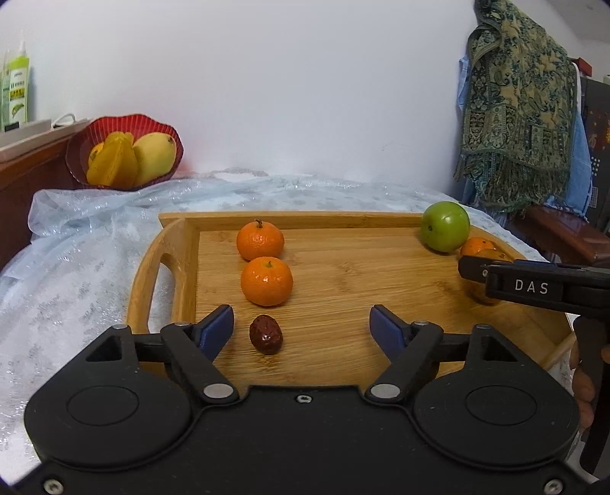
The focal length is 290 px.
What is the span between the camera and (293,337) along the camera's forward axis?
0.18 meters

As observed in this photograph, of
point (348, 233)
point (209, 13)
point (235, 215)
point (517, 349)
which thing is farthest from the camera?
point (209, 13)

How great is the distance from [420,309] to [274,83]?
53.5cm

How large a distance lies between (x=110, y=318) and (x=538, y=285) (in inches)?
11.29

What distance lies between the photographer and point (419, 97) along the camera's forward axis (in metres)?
0.62

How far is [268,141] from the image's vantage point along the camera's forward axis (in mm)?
604

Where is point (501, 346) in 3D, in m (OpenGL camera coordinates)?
(0.066, -0.036, -0.073)

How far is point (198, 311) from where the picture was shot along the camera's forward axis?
18.5cm

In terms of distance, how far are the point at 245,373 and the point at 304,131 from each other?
56.4 cm

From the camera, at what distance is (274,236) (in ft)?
0.79

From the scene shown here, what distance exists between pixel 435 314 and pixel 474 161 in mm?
585

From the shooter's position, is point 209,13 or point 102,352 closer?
point 102,352

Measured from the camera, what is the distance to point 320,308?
206 millimetres

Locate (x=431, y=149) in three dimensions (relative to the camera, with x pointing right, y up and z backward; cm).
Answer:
(35.0, 24.7, -69.8)

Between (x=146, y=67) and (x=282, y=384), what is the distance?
0.63 m

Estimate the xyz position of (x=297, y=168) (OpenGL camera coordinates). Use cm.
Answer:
(-1.4, 16.7, -64.9)

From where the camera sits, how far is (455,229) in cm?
27.6

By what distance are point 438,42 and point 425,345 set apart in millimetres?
786

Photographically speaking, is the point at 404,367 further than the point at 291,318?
No

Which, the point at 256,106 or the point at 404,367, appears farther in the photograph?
the point at 256,106

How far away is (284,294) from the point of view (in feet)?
0.64

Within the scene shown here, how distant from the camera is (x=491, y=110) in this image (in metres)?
0.58

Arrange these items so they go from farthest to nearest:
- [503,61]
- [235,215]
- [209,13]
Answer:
1. [503,61]
2. [209,13]
3. [235,215]
